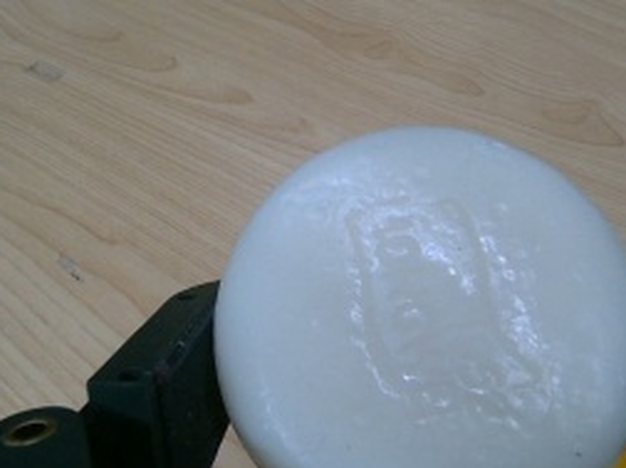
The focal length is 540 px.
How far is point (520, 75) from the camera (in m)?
0.256
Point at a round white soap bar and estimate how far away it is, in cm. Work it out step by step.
Position in the image: (434, 328)
Opposite edges: (253, 219), (613, 459)
Span in pixels = sqrt((613 - 253)**2 + (459 - 219)**2) = 433 px
True span ~ 6.0 cm
Distance from the camera = focal length * true span / span in pixels = 540 * 6.0 / 433 = 7.5 cm
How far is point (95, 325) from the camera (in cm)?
21.9
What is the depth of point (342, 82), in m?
0.263
